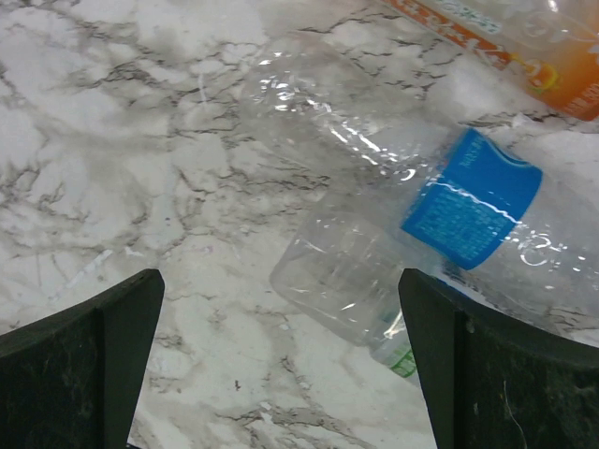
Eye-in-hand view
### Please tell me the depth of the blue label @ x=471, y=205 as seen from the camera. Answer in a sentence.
The blue label @ x=471, y=205 is at a depth of 0.176 meters.

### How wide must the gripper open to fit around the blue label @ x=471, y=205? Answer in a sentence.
The physical width of the blue label @ x=471, y=205 comes out to 0.038 meters.

